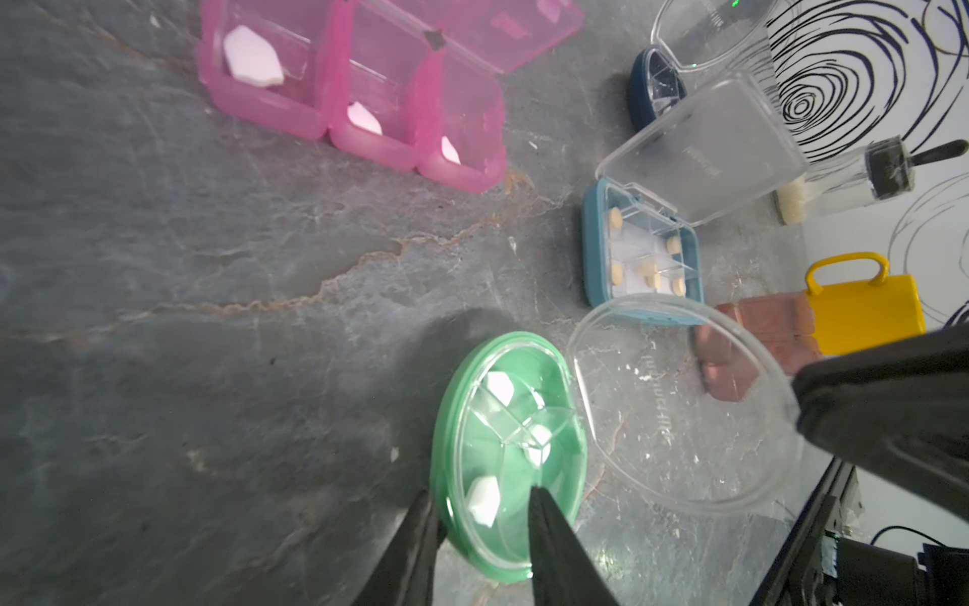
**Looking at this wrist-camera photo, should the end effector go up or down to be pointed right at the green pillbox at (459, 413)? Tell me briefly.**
I'd say up.

